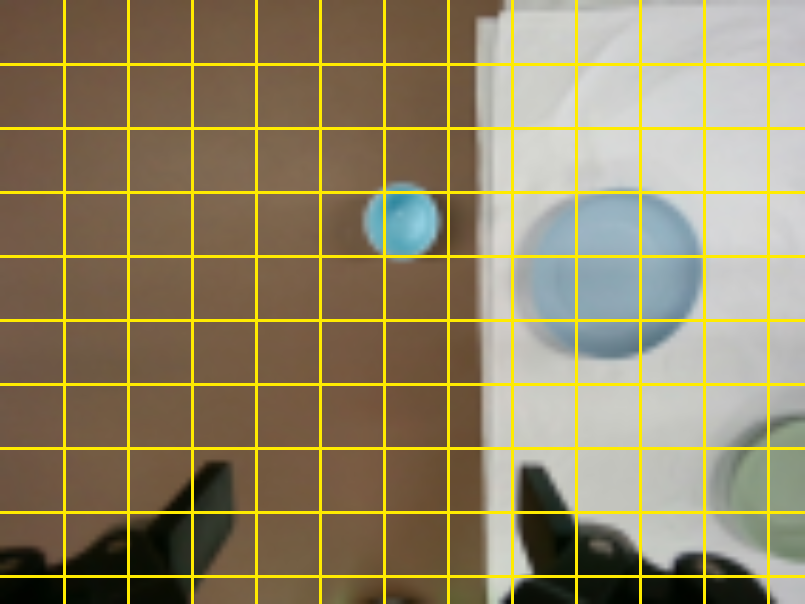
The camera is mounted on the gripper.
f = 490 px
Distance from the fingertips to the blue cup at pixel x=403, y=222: 443 millimetres.
